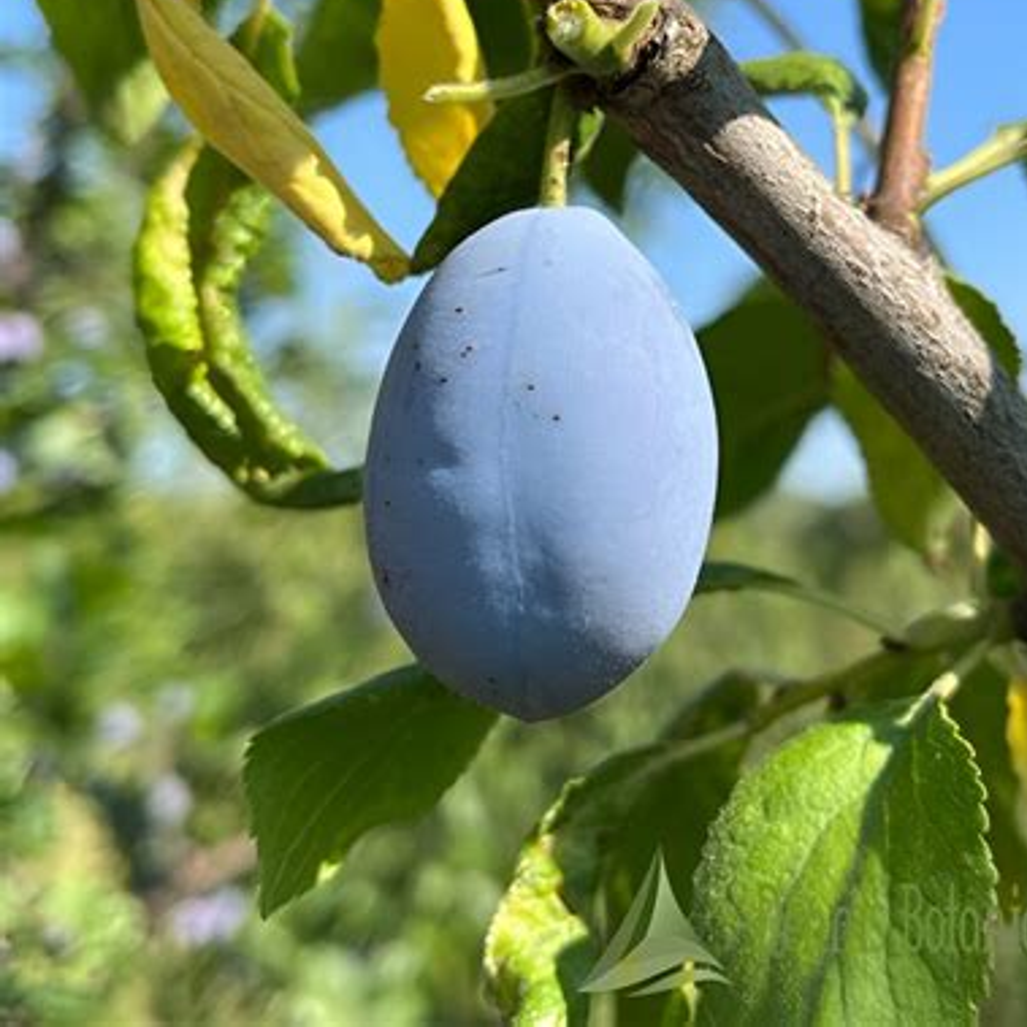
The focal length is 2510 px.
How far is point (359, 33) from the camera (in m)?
0.335
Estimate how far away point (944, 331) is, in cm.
25.1
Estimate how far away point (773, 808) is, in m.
0.259
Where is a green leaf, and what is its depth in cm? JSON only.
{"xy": [210, 318], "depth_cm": 28.6}
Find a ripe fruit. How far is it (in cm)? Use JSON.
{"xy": [540, 467], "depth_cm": 23.1}
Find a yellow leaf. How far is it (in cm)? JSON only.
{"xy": [242, 93], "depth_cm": 25.3}
